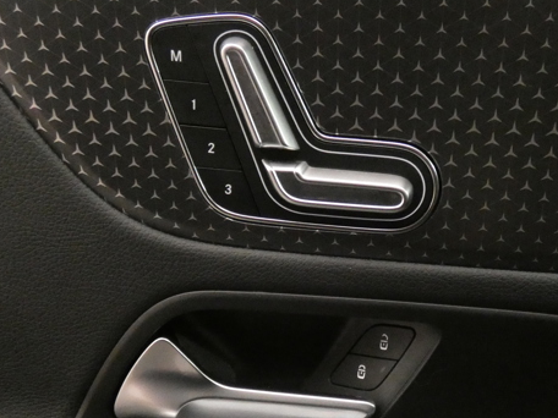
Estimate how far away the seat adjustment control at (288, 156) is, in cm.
23.2
